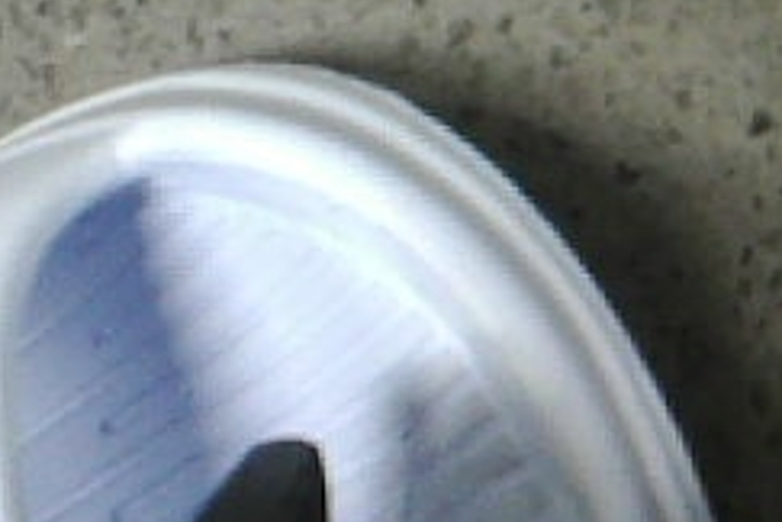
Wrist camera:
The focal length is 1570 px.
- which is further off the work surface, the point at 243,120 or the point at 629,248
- the point at 243,120
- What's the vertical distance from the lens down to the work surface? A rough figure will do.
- 134 mm
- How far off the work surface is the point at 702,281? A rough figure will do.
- 0 mm
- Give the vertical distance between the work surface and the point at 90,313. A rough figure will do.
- 25 mm
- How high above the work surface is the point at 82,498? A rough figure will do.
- 29 mm
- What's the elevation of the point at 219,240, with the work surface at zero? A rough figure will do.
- 19 mm
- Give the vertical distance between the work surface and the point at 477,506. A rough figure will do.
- 22 mm
